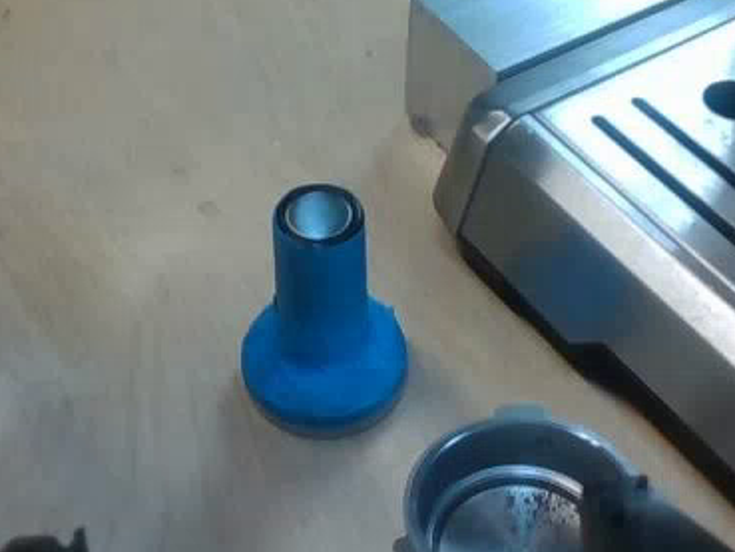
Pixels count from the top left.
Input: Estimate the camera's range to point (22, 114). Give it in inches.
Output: Roughly 18.2 inches.
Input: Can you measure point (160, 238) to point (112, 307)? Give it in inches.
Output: Best guess: 1.3 inches.
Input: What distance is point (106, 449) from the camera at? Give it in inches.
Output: Somewhere near 14.2 inches.
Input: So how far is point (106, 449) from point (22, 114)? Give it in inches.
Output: roughly 6.4 inches
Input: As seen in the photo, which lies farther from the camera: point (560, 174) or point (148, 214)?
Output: Point (148, 214), I'd say.
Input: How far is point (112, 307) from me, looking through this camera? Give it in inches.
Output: The depth is 15.7 inches.
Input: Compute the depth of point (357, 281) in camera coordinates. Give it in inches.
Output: Depth: 13.3 inches.
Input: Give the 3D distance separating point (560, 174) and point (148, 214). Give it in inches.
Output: About 5.9 inches apart.
